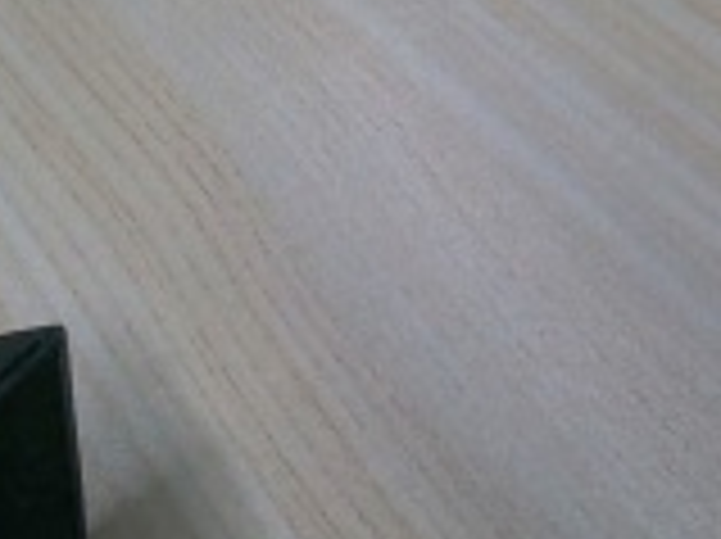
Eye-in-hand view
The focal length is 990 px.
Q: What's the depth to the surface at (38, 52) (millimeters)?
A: 132
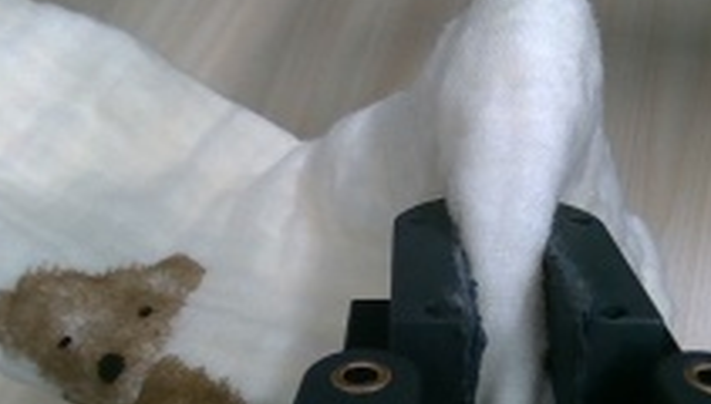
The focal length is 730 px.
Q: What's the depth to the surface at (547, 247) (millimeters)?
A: 92
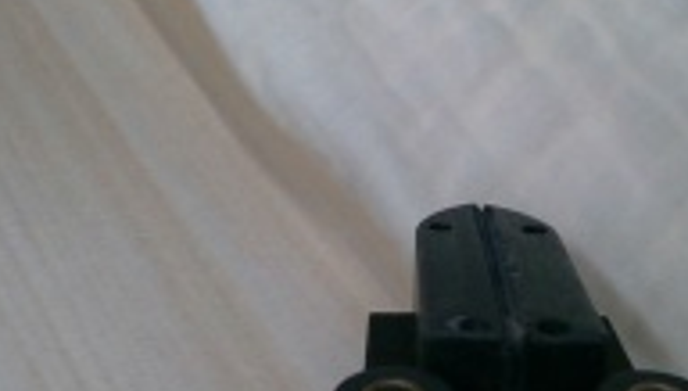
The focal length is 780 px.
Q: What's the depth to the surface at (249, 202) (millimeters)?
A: 135
